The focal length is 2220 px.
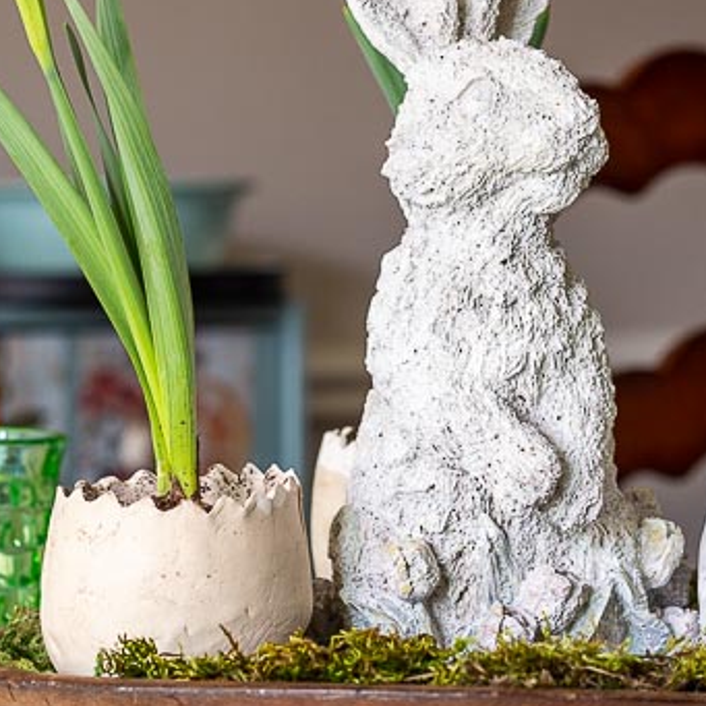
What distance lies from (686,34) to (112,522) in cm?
262

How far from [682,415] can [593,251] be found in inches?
61.3

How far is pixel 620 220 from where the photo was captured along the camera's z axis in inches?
122

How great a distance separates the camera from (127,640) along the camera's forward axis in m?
0.59

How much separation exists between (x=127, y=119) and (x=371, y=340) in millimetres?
101

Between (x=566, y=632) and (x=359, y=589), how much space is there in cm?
6

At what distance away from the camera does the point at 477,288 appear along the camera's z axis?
0.64m

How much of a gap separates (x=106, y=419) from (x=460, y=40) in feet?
5.88

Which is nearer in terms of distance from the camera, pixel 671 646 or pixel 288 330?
pixel 671 646

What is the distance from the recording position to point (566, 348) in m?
0.65

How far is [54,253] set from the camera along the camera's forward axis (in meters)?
2.43

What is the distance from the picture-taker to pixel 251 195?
2866 millimetres

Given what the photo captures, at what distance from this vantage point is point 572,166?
641 mm

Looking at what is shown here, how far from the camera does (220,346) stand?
247cm

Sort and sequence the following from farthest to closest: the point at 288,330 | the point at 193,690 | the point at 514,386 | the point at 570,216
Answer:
the point at 570,216 > the point at 288,330 > the point at 514,386 > the point at 193,690

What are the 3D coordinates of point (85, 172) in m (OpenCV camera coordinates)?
(-0.08, -0.05, 0.63)

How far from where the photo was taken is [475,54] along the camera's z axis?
0.64 m

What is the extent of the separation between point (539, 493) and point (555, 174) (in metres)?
0.09

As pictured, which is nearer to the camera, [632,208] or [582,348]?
[582,348]

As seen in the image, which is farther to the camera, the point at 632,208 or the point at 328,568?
the point at 632,208

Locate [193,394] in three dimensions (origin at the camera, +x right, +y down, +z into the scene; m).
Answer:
(-0.05, 0.01, 0.65)

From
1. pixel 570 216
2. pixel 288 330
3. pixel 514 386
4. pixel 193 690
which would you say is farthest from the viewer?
pixel 570 216

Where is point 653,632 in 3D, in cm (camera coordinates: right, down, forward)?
(9, 8, 64)
